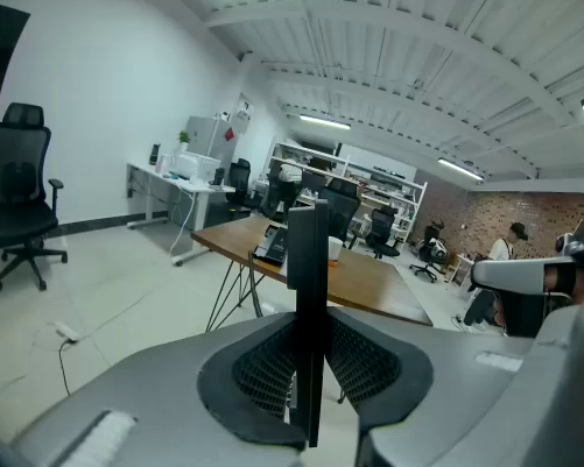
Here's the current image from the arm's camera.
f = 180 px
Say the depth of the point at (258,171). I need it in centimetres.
375.0 cm

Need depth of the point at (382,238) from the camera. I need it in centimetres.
269.3 cm

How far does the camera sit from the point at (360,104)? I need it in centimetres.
255.4 cm

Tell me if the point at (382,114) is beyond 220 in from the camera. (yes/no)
no

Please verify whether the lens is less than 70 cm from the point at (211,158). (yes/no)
no

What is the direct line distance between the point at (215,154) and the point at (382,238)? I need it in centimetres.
275.7 cm

